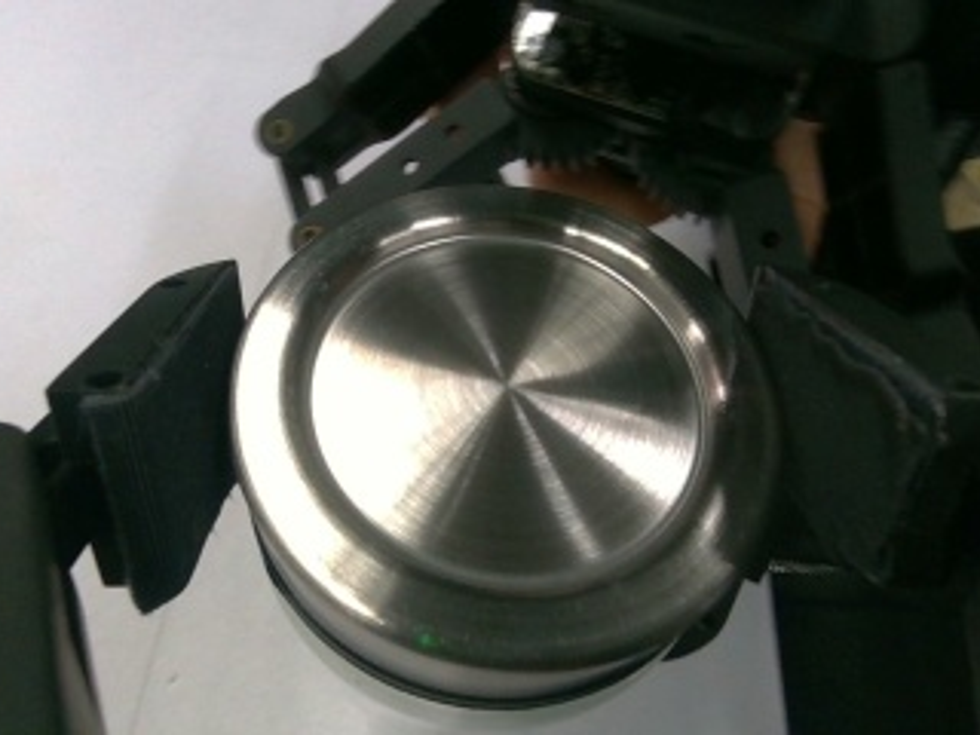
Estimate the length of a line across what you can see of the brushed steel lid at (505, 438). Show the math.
Actual span ≈ 6.8 cm
Endpoints: (271, 556), (739, 322)
Span in pixels = sqrt((739 - 271)^2 + (556 - 322)^2) = 523 px
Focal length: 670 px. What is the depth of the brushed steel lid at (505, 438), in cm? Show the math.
Depth = focal length * actual span / span in pixels = 670 * 6.8 / 523 = 8.7 cm
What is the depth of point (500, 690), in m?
0.084
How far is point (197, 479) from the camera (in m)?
0.086
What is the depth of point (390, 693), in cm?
8.8
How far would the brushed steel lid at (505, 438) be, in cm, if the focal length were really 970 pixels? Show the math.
Depth = focal length * actual span / span in pixels = 970 * 6.8 / 523 = 12.6 cm
